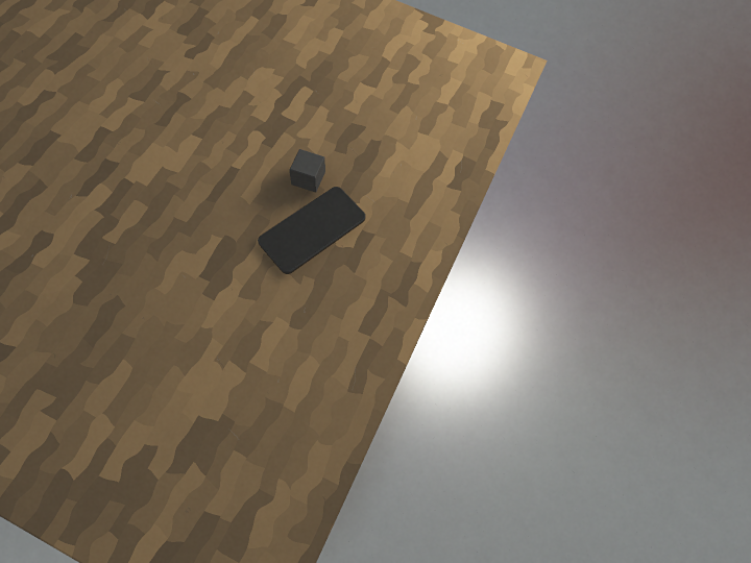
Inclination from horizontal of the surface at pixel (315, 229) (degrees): 0°
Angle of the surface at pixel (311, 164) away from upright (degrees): 90°
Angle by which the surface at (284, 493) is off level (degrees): 0°
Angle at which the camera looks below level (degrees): 66°
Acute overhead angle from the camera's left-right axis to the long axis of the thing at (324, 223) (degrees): 41°
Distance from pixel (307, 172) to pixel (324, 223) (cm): 7.4 centimeters
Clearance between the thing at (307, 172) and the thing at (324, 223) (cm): 1.0 centimeters
